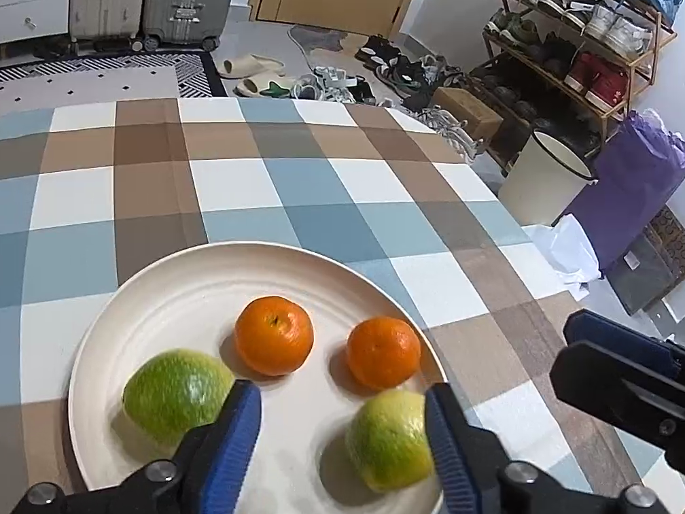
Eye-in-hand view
Input: Compared with the left side of the image, does the right side show more or less of the shoe rack at (x=639, y=69)?
Output: more
Input: From the camera's view, which way should the small orange fruit at (x=273, y=330) be slid if it is meant to get closer to the green fruit at (x=387, y=434) sideways: left or right?
Output: right
Input: If you cut the picture in two and binned the half with the part of the shoe rack at (x=639, y=69), which half, left or right, did you bin?
Output: right
Input: Which edge should a side-to-side scan start from, left or right, if the green fruit at (x=387, y=434) is meant to come ahead of the small orange fruit at (x=273, y=330)?
Output: right
